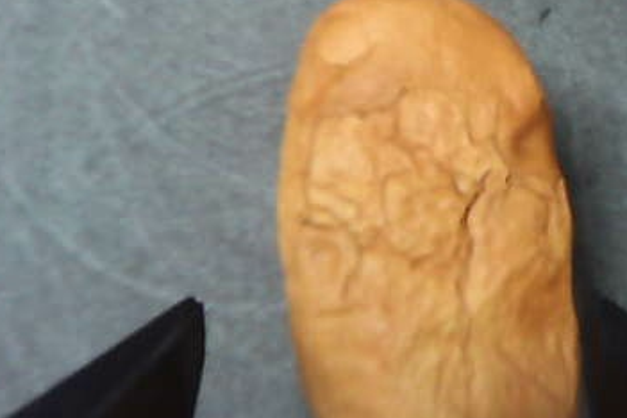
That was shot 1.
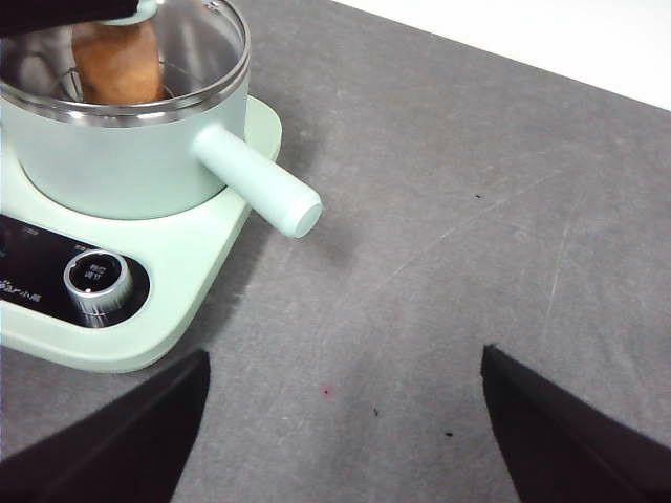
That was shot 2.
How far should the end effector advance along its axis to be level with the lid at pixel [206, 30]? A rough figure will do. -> 24 cm in the pointing direction.
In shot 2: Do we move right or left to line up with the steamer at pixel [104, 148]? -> My answer: left.
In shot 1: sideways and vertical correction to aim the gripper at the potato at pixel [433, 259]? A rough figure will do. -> 1 cm to the right and 1 cm up to line up with the potato at pixel [433, 259].
